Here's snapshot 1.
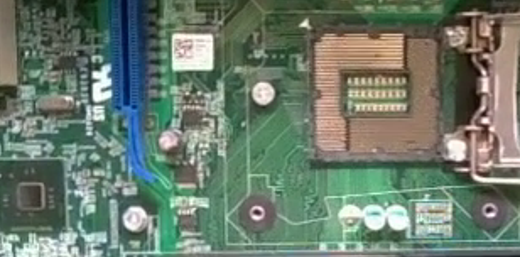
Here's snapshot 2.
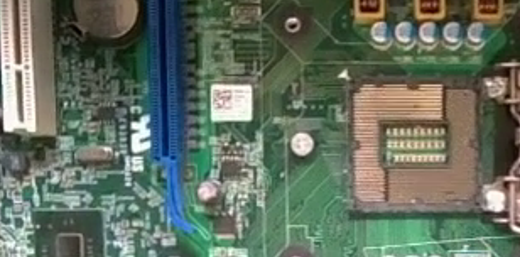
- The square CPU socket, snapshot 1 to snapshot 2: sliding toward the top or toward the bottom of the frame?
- toward the bottom
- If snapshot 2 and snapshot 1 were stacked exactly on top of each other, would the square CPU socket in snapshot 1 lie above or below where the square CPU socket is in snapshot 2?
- above
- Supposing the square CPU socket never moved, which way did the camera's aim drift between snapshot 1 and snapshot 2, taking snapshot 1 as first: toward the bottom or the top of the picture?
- the top
